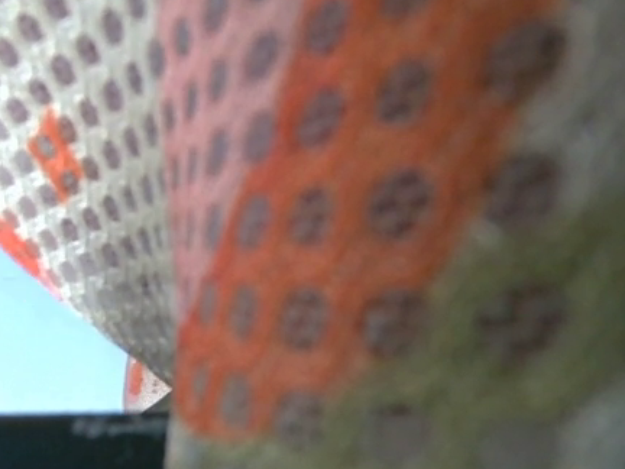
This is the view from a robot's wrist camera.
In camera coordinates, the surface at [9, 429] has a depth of 0.03 m.
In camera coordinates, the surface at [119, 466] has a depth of 0.04 m.
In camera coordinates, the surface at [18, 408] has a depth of 0.73 m.
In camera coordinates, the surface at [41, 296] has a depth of 0.74 m.
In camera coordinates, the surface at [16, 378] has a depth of 0.73 m.
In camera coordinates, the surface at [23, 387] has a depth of 0.74 m.
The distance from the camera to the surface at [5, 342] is 0.73 m.
